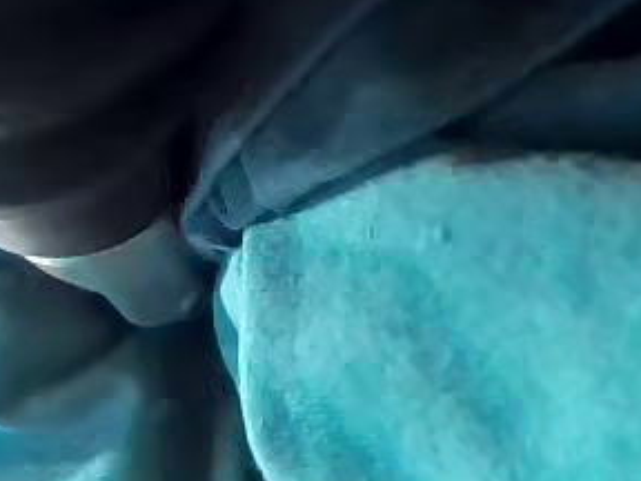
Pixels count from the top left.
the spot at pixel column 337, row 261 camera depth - 3 inches.
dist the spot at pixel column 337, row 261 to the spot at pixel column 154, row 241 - 1 inch.
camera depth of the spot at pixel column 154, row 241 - 3 inches.
